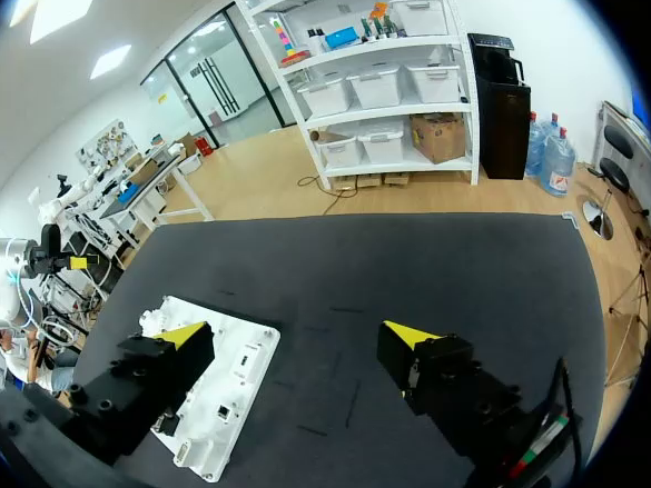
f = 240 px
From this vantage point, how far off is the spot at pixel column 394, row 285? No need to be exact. Depth: 0.30 m.
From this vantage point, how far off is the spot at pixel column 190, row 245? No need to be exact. Depth: 0.54 m.
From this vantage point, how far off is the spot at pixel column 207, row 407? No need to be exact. Depth: 0.24 m.
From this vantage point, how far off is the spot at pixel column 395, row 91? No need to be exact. Depth: 1.07 m.
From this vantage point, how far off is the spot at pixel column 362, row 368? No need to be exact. Depth: 0.24 m.
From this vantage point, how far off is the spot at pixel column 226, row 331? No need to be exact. Depth: 0.32 m.
